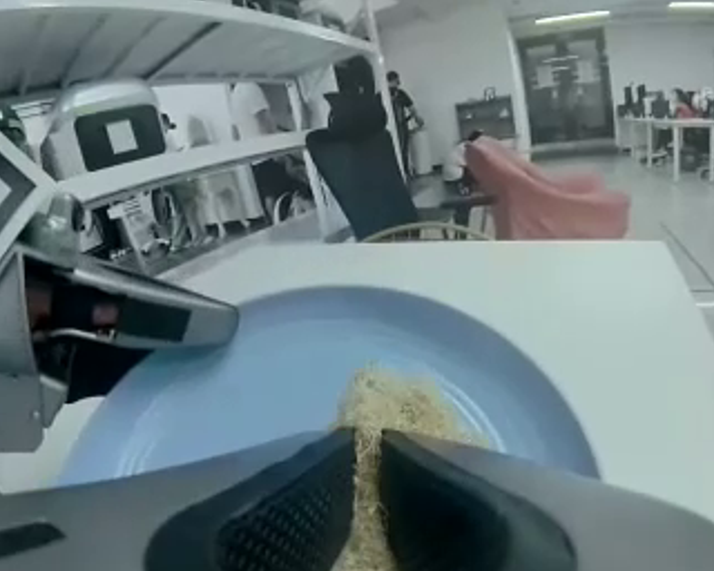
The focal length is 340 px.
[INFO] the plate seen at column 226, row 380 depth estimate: 22 cm.
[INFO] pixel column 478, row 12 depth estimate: 377 cm.
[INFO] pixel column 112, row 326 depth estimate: 15 cm.
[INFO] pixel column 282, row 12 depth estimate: 112 cm.
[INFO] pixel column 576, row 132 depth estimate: 461 cm.
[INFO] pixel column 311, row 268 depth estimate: 56 cm.
